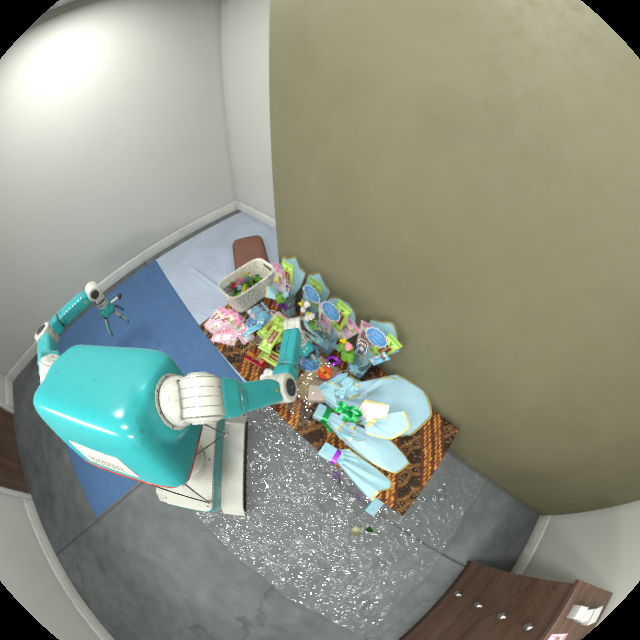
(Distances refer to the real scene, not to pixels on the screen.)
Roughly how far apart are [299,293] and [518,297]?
95.6 cm

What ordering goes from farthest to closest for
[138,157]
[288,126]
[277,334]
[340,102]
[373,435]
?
[138,157] → [277,334] → [373,435] → [288,126] → [340,102]

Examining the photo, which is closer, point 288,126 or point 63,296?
point 288,126

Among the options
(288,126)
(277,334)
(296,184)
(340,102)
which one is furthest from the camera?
(277,334)

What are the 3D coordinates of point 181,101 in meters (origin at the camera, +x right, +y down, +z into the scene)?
(-1.102, -1.739, 1.212)

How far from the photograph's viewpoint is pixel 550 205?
0.300m

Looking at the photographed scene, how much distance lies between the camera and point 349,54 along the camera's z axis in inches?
13.58

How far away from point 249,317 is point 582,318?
4.331 ft

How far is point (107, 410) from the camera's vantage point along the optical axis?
31.9 centimetres

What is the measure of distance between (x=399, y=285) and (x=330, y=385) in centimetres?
48.1

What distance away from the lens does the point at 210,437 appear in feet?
2.962

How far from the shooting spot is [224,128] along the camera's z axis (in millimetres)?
1677

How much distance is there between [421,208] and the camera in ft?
1.749

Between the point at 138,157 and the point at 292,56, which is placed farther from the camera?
the point at 138,157

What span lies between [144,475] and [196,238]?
2.186 meters

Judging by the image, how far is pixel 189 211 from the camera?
1997mm

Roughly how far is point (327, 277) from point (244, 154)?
1681 mm

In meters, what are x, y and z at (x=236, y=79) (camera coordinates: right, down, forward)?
(-0.662, -1.906, 1.233)

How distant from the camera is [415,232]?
58.9cm

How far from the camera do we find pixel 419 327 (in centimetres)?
78.6

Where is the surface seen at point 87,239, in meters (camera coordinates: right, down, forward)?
(-1.882, -0.652, 1.313)

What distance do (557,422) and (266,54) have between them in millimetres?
2453
